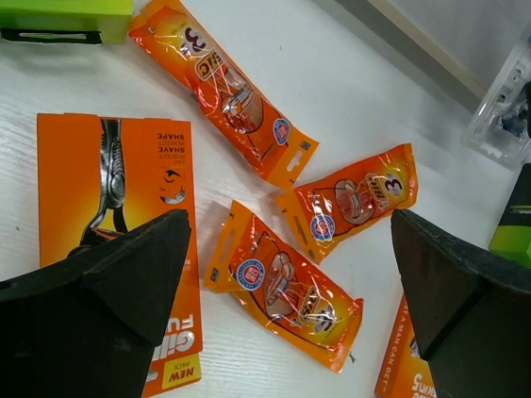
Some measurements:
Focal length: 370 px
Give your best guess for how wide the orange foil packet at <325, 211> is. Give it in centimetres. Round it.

7cm.

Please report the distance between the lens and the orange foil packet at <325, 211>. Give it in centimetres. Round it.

36cm.

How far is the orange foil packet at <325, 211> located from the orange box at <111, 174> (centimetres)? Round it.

19cm.

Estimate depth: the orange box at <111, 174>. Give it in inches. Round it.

10in.

